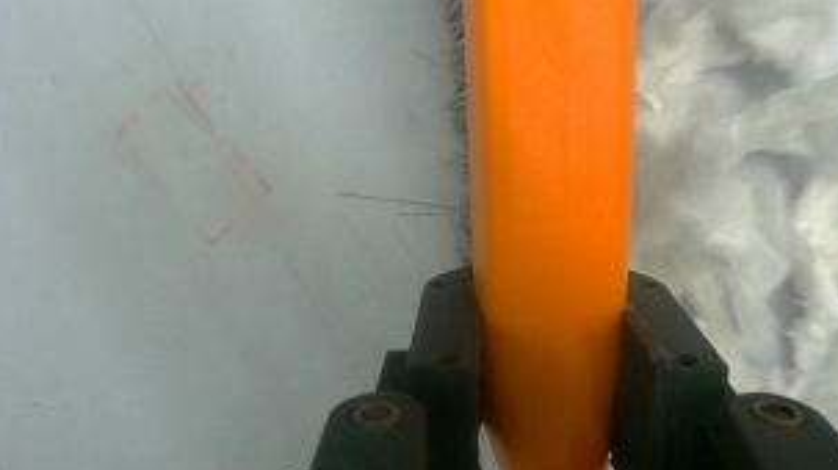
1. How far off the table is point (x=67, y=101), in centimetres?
0.0
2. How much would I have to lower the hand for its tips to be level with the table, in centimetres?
5.2
